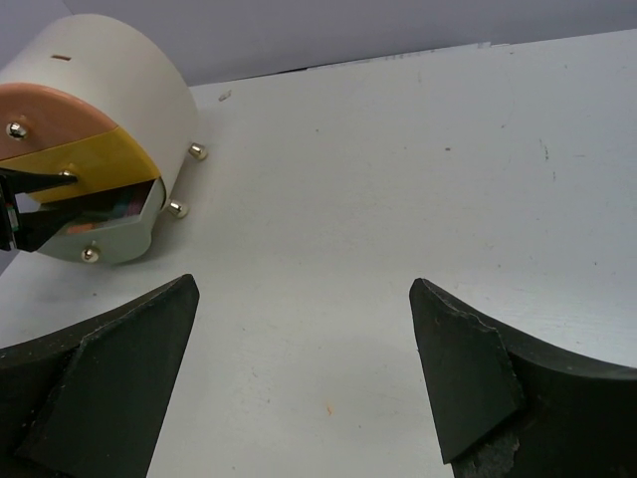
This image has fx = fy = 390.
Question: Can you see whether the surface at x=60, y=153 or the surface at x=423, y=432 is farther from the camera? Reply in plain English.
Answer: I think the surface at x=60, y=153.

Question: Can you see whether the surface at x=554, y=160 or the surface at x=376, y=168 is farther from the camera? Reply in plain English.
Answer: I think the surface at x=376, y=168.

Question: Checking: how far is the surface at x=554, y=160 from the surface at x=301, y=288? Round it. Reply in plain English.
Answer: Approximately 13 inches.

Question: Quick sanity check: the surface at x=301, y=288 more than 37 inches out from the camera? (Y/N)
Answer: N

